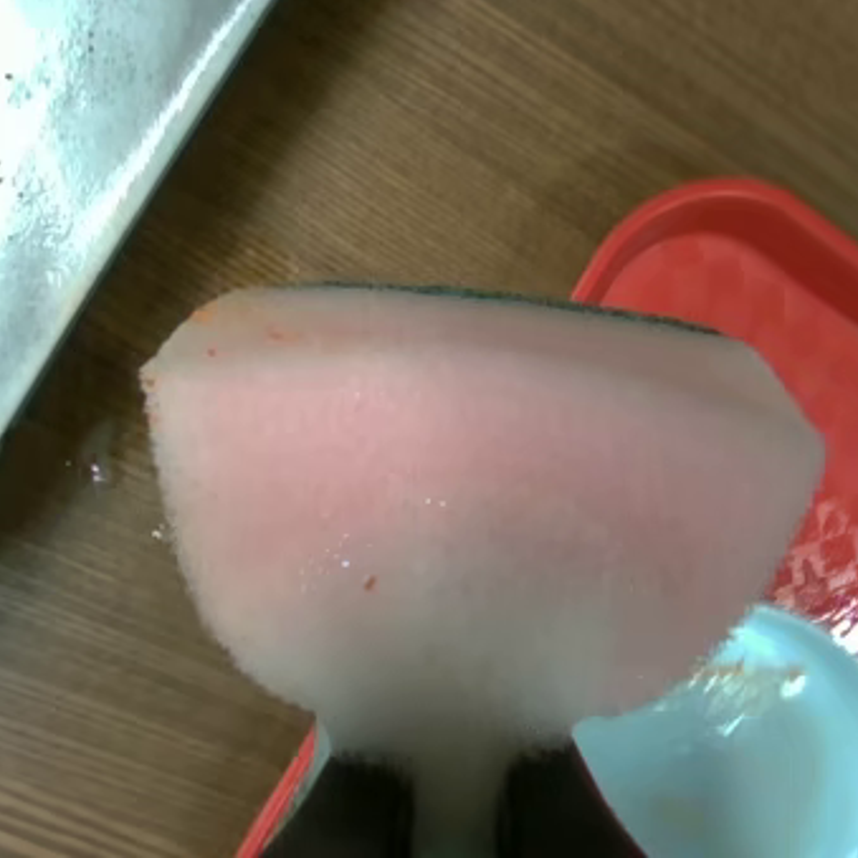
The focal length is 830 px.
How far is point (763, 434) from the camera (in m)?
0.079
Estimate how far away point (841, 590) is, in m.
0.279
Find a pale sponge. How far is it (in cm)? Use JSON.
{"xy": [492, 482], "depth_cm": 7.1}
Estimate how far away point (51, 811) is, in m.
0.232
